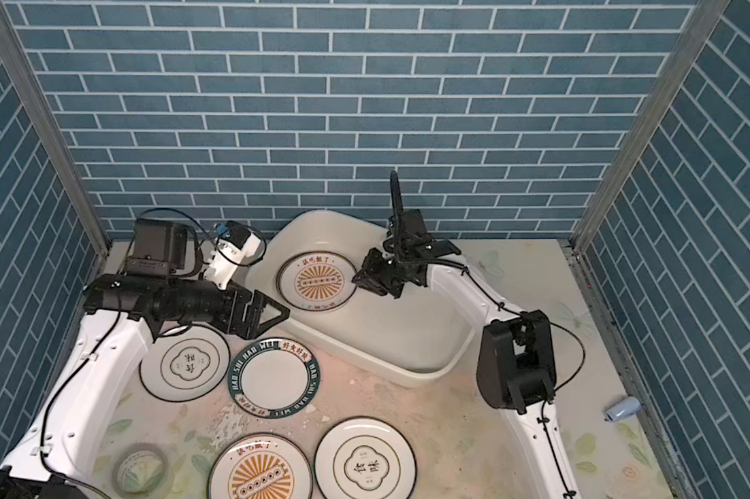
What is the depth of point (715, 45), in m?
0.853
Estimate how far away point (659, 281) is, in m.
0.993
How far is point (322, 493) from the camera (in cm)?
83.7
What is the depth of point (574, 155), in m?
1.087
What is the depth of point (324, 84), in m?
0.957
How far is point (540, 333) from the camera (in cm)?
68.7
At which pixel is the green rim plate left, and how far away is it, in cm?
(271, 377), 99.5 cm
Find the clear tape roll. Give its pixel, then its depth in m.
(141, 474), 0.877 m
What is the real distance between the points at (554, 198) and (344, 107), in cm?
55.8
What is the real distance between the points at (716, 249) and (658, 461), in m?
0.389
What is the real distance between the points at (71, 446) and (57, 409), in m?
0.041
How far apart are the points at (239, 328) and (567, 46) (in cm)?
77.6
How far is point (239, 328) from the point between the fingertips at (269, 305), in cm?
9.5
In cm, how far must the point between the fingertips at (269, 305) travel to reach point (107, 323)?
28.7
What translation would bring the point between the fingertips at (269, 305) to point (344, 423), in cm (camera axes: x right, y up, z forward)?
12.1, -22.2, 14.7
